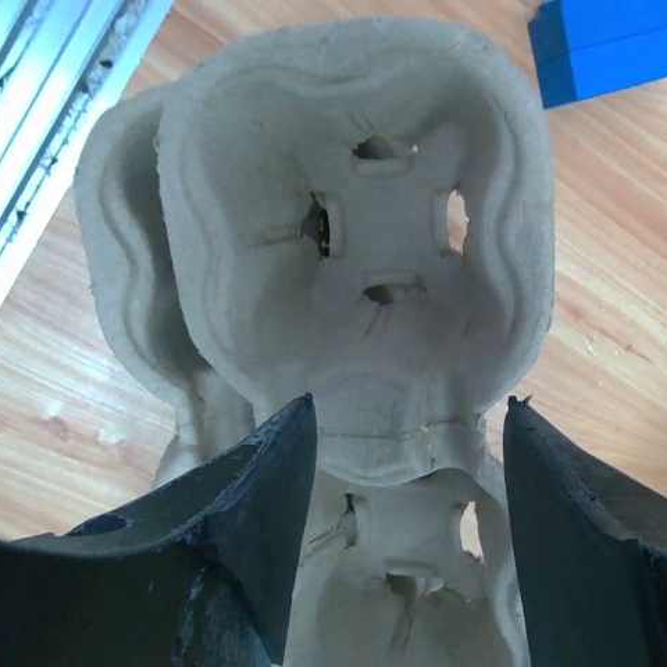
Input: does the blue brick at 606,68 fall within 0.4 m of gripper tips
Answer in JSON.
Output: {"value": true}
